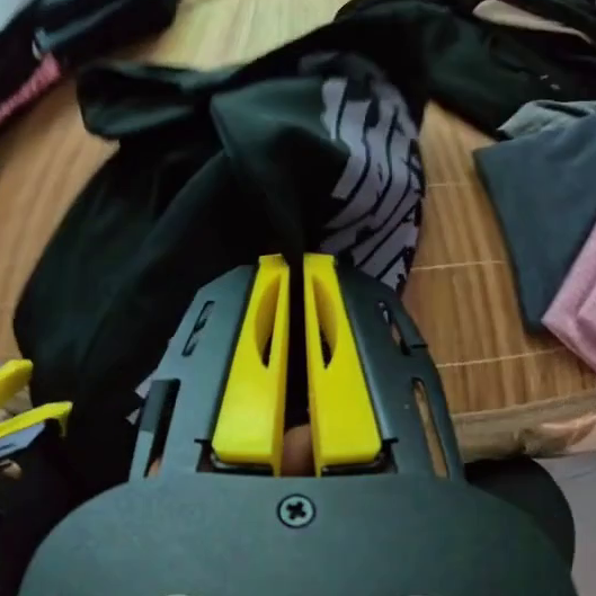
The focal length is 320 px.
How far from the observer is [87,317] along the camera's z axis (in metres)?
0.298

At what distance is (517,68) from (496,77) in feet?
0.143

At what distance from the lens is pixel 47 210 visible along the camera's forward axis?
400mm

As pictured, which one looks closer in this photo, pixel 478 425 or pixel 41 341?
pixel 478 425

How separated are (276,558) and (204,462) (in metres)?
0.027

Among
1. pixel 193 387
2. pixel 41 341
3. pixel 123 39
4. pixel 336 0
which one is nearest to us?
pixel 193 387

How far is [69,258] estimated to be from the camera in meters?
0.329

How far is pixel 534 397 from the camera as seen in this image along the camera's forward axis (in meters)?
0.183

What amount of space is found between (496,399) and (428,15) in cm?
43.8

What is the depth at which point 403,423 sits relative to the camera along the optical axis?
0.066 m

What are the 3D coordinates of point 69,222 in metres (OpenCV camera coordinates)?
(-0.301, -0.094, 0.347)

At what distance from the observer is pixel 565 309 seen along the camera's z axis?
17.4 cm

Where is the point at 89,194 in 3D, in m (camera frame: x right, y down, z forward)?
(-0.276, -0.132, 0.353)

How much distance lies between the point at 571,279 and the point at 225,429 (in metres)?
0.240

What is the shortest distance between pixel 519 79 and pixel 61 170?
2.204ft

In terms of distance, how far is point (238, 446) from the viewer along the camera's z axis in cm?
6.3

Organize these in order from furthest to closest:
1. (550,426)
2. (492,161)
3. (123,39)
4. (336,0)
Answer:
(123,39)
(336,0)
(492,161)
(550,426)

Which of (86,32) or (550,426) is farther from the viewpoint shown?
(86,32)

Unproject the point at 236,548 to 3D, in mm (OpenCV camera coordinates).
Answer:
(-10, 42, 43)

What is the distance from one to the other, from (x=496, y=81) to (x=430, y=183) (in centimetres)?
15.5

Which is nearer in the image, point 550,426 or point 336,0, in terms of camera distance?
point 550,426

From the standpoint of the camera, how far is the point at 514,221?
21.0 centimetres

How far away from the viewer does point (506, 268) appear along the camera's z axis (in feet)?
0.706
